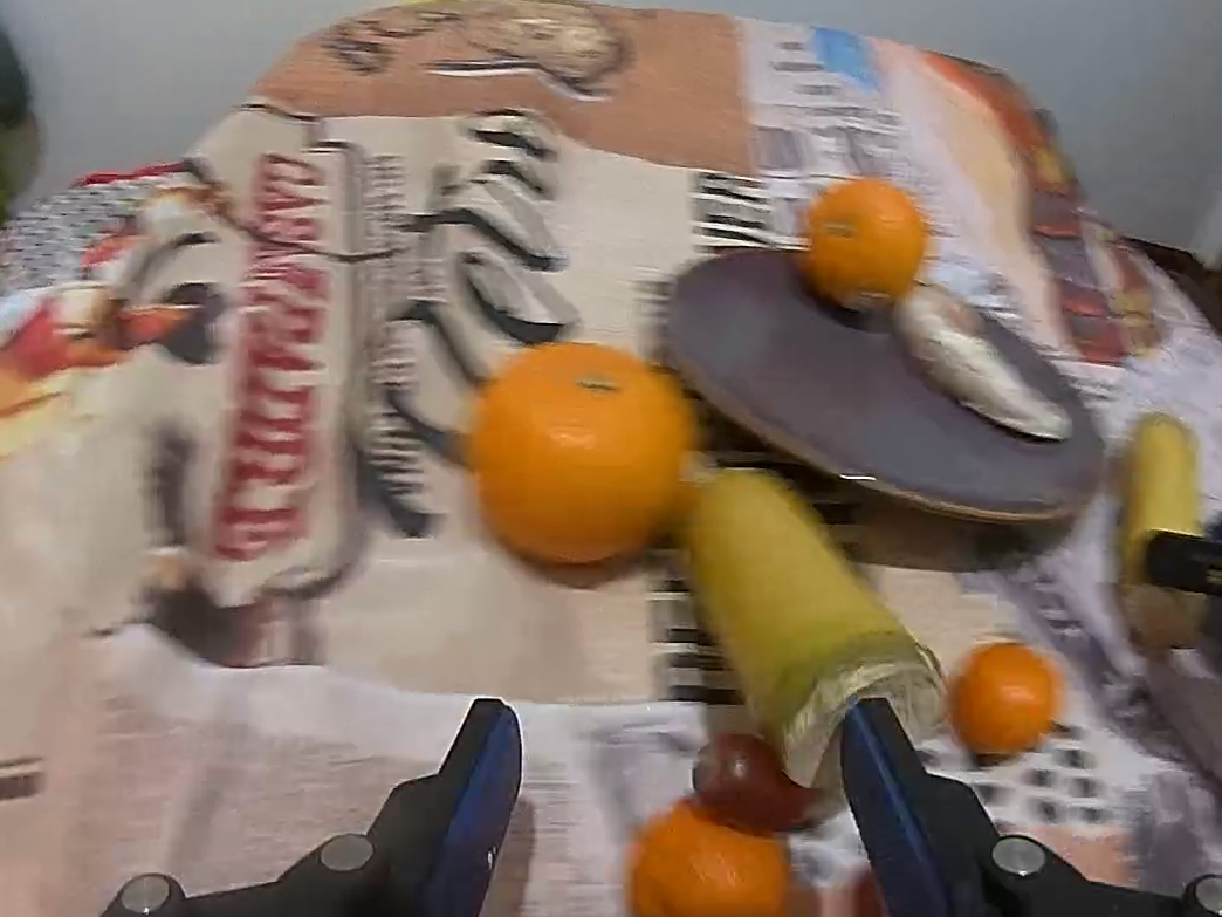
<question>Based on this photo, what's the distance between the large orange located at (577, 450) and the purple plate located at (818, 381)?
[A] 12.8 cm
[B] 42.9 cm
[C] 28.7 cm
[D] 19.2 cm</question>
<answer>[A] 12.8 cm</answer>
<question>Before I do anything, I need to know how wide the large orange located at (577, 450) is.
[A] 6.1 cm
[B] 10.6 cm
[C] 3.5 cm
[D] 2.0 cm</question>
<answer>[A] 6.1 cm</answer>
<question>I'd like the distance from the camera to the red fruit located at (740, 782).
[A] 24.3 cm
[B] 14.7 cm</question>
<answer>[B] 14.7 cm</answer>
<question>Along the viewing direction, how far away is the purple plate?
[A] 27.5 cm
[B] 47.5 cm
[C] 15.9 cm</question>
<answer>[A] 27.5 cm</answer>
